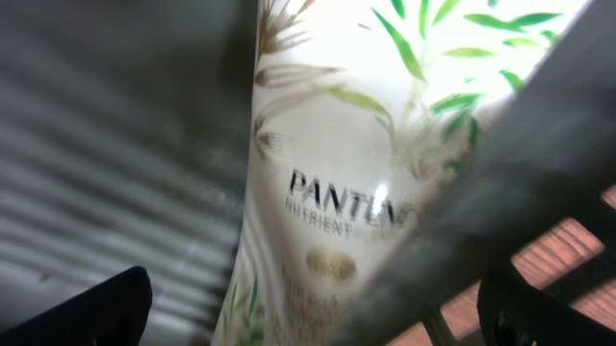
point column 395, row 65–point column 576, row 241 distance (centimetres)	10
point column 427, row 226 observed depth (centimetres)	13
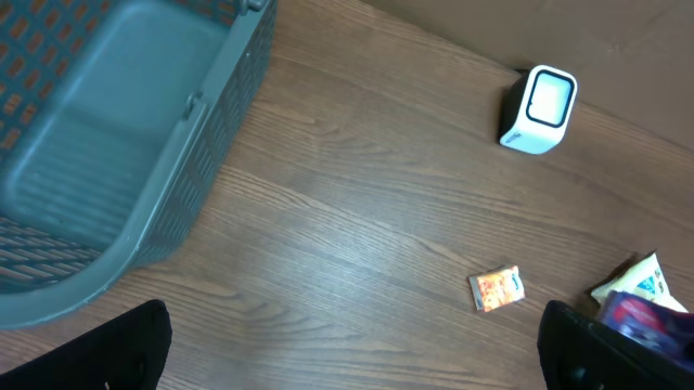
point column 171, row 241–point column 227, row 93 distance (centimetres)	19
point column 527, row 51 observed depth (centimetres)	62
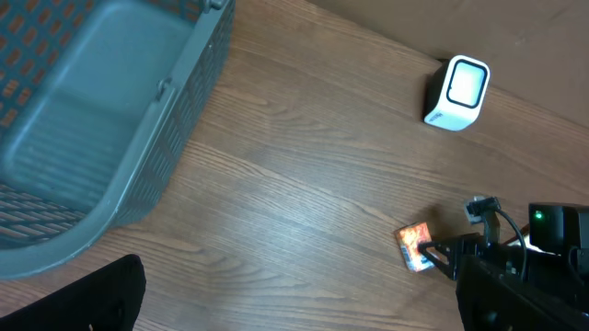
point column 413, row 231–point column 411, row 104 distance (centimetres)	27
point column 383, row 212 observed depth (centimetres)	56
